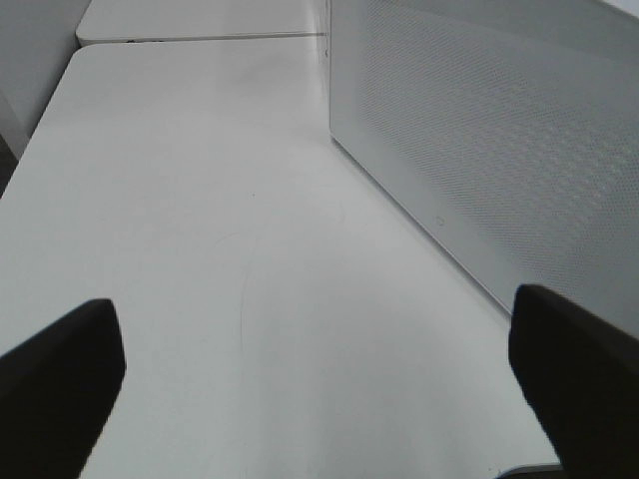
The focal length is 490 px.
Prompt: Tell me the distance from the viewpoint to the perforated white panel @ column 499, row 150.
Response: 33.7 cm

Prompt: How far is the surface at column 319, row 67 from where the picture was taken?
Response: 66.3 cm

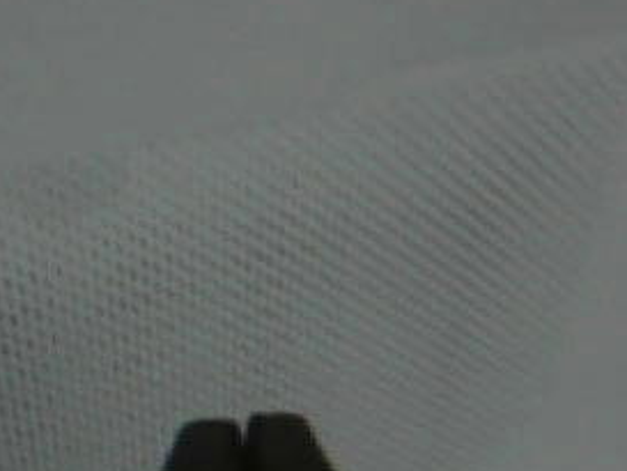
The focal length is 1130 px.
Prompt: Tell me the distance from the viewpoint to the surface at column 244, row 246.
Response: 16.6 cm

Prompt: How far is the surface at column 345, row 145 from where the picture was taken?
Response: 16.5 cm

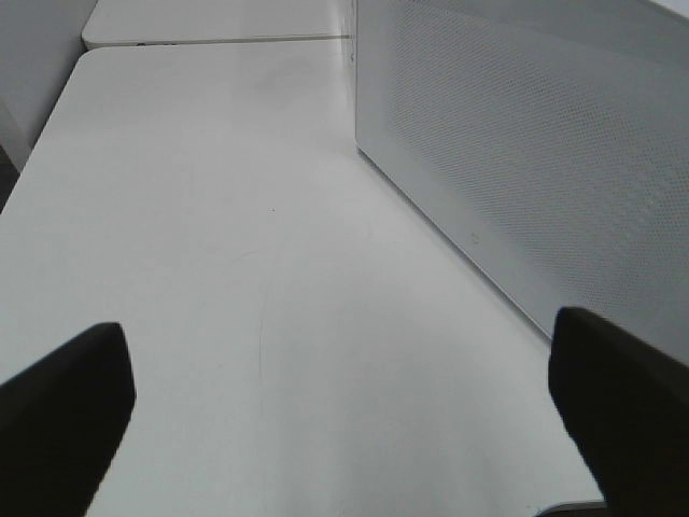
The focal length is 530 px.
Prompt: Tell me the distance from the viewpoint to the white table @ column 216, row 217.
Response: 50.0 cm

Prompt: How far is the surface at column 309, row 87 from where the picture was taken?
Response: 64.3 cm

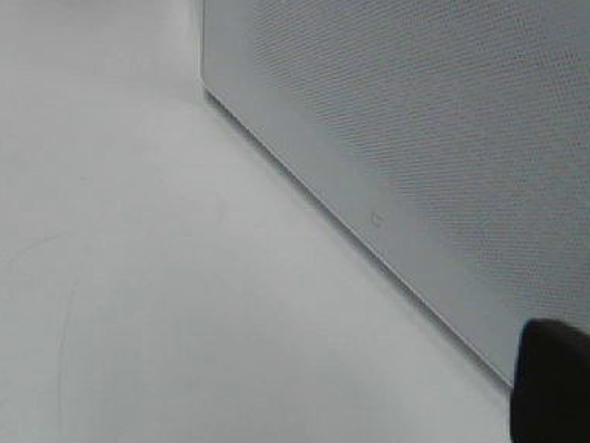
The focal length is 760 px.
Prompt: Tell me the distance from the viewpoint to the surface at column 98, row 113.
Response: 52.9 cm

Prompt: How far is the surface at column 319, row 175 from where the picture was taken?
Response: 47.1 cm

